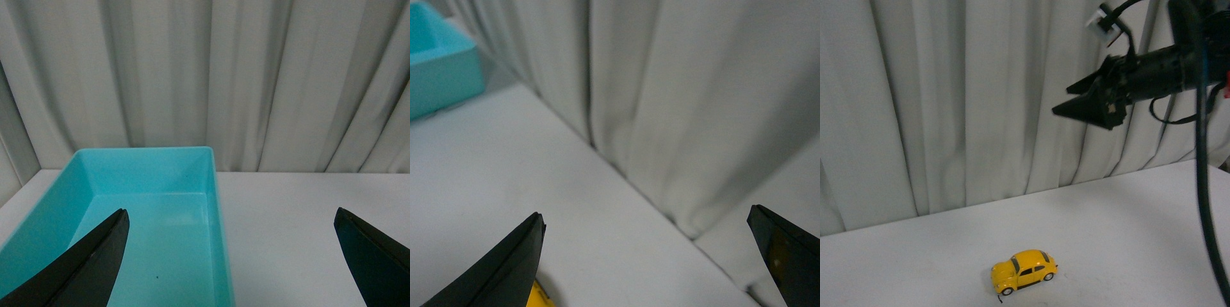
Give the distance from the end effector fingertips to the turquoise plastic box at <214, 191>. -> It measures 27.4 cm.
